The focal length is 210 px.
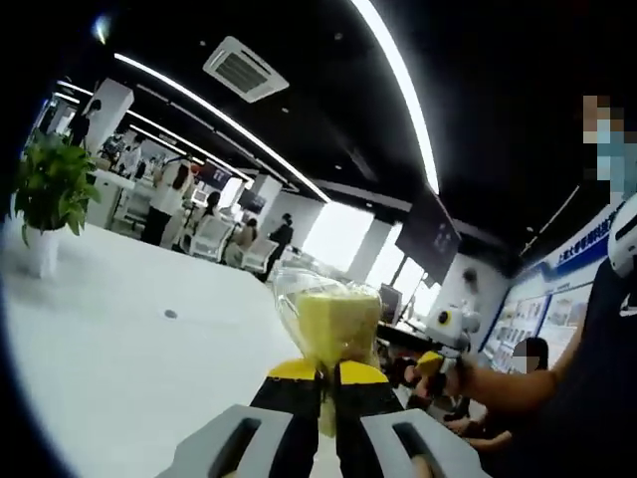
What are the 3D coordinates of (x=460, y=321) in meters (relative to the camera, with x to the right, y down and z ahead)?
(0.214, 0.103, 0.283)

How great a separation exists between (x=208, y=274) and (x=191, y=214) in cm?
263.6

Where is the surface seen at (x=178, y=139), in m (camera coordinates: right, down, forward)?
(-4.293, -3.362, 4.165)

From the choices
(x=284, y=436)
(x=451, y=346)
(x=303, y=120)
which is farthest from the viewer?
(x=303, y=120)

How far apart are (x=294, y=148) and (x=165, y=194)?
259.2cm

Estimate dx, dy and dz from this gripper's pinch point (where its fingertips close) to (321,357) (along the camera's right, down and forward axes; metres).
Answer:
(-0.001, 0.002, -0.021)

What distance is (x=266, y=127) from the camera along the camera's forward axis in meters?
3.19

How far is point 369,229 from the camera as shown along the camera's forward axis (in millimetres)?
4817

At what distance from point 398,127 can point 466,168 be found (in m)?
0.97

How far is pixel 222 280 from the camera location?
2.920ft

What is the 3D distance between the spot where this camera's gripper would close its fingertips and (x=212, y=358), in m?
0.43

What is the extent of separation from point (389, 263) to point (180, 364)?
4.41m

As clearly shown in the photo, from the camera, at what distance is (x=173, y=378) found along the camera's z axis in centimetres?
26.5

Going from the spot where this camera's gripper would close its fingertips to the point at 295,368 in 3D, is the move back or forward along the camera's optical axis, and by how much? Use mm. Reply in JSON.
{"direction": "back", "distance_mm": 33}

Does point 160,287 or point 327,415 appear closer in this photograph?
point 327,415

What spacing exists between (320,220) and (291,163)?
1751 mm

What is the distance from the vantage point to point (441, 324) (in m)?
0.31

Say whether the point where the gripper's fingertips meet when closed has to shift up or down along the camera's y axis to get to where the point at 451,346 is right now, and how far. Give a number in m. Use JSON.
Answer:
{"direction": "down", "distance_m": 0.093}

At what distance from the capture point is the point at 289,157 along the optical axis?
411.3 cm

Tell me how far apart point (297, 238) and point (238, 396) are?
16.881 ft

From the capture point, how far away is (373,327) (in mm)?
123

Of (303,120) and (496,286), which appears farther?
(496,286)

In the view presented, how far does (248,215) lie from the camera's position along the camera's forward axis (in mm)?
3431

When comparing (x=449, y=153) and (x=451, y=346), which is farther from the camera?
(x=449, y=153)

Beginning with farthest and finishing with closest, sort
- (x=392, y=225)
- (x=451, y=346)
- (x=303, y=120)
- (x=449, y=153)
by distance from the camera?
1. (x=392, y=225)
2. (x=303, y=120)
3. (x=449, y=153)
4. (x=451, y=346)

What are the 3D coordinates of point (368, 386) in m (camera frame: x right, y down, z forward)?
(0.016, 0.053, 0.074)

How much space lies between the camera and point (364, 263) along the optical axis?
15.269 feet
